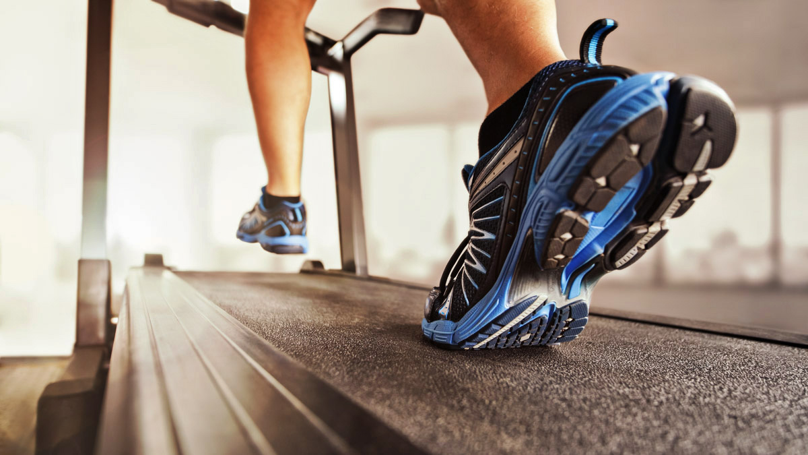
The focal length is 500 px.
Input: What is the distance between the camera and the treadmill side rail @ [218, 385]?
(a) 437 millimeters
(b) 270 millimeters
(c) 166 millimeters
Output: b
Input: Give me the direct distance from the shoe outsole @ [596, 186] to the shoe upper @ [516, 172].
(a) 71 millimeters
(b) 41 millimeters
Output: a
Input: I'd like to know which is nearer the camera: the shoe upper @ [516, 172] or the shoe outsole @ [596, 186].
(a) the shoe outsole
(b) the shoe upper
Output: a
